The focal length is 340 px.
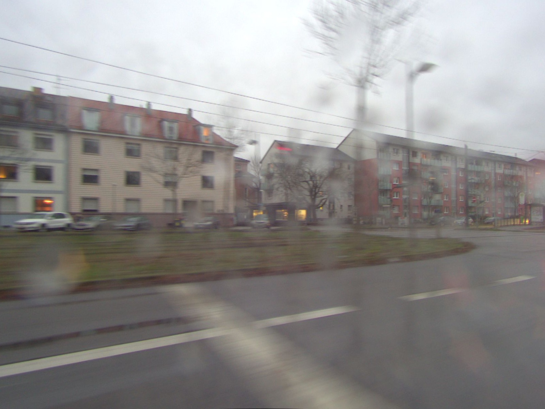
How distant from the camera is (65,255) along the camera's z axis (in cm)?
836

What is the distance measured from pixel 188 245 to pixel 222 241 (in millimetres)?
2118

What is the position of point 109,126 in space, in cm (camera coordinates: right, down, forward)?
(-1787, -819, 3632)

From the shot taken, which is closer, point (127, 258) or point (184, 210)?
point (127, 258)

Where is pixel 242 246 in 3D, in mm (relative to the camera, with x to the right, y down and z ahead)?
(-1063, 1448, 11896)

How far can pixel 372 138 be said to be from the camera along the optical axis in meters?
62.0

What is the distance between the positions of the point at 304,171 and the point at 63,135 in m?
37.6

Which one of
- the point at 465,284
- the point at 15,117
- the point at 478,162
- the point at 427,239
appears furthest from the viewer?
the point at 478,162

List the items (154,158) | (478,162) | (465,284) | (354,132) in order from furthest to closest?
1. (478,162)
2. (154,158)
3. (354,132)
4. (465,284)

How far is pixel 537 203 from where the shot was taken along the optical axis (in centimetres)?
4183

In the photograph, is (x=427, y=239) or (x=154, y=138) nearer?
(x=427, y=239)

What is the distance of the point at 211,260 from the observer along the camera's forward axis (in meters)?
8.01

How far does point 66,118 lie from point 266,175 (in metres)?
36.9

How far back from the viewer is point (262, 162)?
66442 millimetres

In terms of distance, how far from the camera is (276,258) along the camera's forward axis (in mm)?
8438

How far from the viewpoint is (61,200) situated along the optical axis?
33.6 metres

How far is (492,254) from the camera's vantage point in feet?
36.8

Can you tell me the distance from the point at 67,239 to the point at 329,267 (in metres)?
11.7

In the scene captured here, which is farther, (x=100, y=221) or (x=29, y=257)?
(x=100, y=221)

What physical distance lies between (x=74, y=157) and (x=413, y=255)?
34.9m

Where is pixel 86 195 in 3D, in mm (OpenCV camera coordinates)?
(-19574, -944, 34752)

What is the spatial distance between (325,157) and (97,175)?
39.8m

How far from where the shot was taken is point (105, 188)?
35.7 metres
